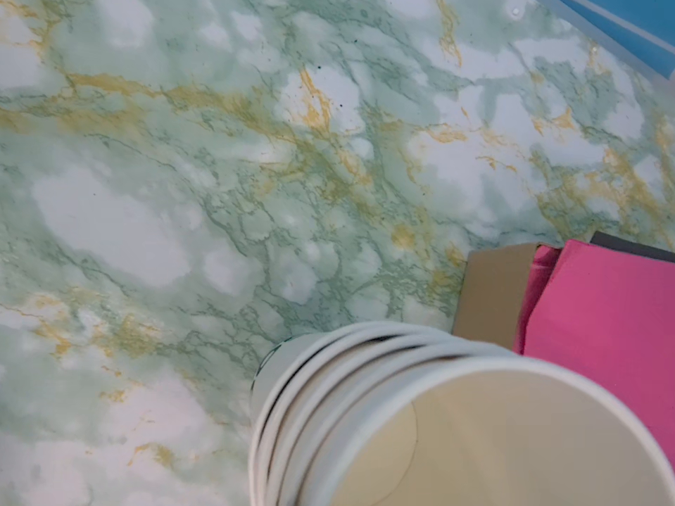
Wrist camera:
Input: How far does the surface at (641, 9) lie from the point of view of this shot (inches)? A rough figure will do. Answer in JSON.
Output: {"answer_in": 14}
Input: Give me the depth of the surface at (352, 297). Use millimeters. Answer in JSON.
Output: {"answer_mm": 275}
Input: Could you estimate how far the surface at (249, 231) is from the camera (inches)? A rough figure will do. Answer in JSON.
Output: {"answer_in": 10}
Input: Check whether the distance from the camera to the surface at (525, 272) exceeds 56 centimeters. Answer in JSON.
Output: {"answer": false}
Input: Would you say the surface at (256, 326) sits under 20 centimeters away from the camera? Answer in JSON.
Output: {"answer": false}
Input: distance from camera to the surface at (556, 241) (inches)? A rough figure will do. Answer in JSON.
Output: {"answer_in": 13}
